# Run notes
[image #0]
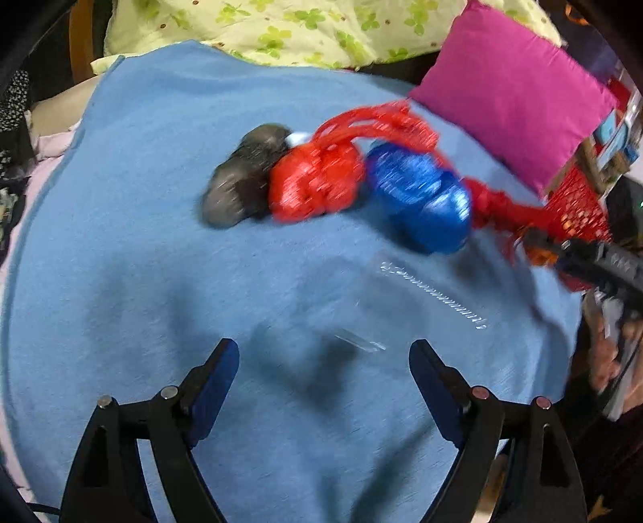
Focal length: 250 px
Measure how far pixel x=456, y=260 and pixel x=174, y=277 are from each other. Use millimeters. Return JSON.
{"result_mm": 228}
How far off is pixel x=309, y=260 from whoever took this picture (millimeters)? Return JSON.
{"result_mm": 172}
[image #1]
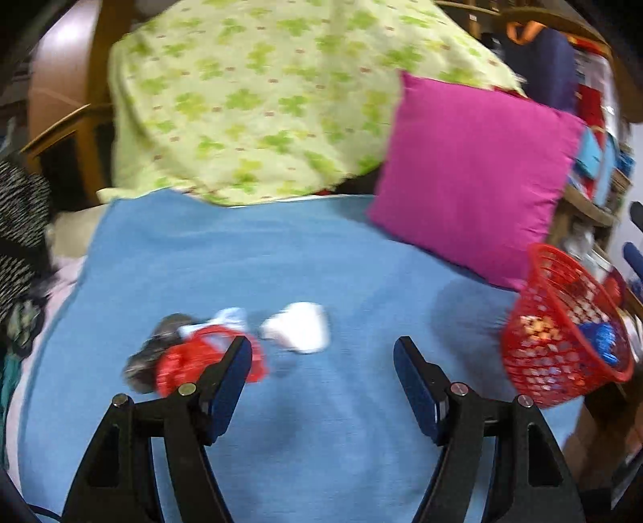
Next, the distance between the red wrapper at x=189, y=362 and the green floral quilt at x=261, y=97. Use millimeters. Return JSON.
{"result_mm": 901}
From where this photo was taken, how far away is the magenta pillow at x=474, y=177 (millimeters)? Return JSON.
{"result_mm": 321}
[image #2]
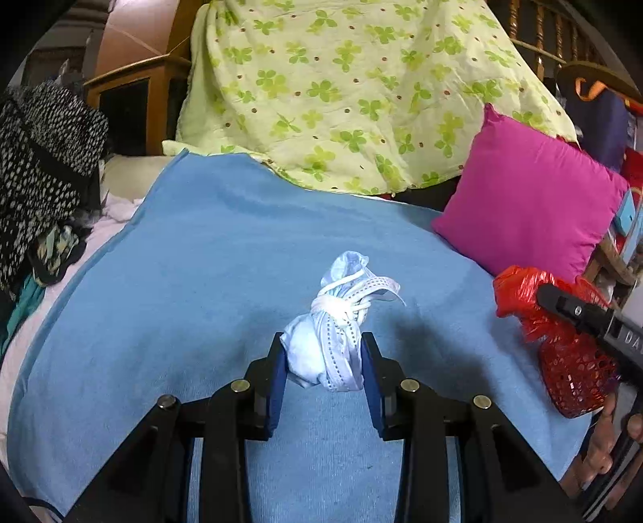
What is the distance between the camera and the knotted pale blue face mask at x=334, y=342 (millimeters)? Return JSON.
{"result_mm": 109}
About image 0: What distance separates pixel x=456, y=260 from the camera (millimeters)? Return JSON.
{"result_mm": 198}
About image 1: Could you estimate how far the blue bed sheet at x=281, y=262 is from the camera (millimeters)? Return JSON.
{"result_mm": 414}
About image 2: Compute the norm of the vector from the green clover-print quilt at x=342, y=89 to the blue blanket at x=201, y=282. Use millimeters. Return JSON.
{"result_mm": 874}
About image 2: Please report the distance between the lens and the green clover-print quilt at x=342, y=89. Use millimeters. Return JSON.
{"result_mm": 738}
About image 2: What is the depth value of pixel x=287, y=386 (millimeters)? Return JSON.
{"result_mm": 211}
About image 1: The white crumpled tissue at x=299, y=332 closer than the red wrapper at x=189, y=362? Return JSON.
{"result": false}
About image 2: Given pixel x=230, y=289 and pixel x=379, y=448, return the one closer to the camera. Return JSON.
{"result": "pixel x=379, y=448"}
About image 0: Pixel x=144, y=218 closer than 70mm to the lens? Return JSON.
{"result": false}
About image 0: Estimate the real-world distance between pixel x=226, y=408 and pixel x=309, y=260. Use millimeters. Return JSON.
{"result_mm": 111}
